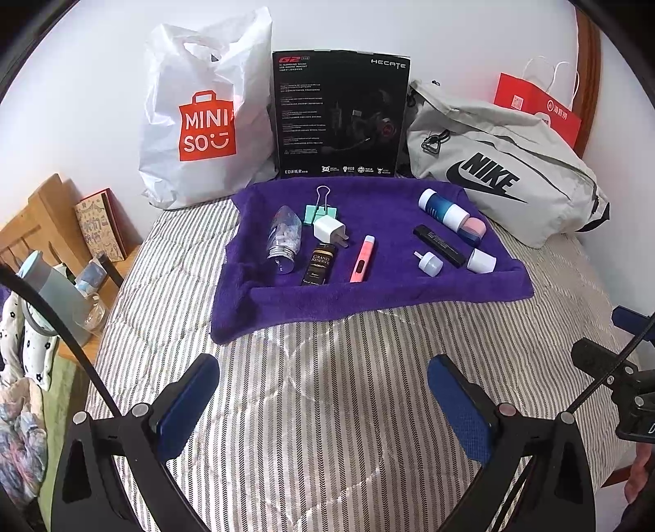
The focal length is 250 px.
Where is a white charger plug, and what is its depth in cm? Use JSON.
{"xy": [328, 228], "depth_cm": 28.6}
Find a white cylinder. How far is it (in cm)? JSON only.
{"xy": [481, 260], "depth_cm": 26.1}
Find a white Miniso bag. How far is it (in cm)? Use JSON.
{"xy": [201, 119], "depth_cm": 25.7}
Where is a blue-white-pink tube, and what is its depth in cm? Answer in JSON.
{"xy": [450, 215], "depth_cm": 31.3}
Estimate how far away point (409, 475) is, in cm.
15.0
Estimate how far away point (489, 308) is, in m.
0.251
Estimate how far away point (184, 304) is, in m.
0.258
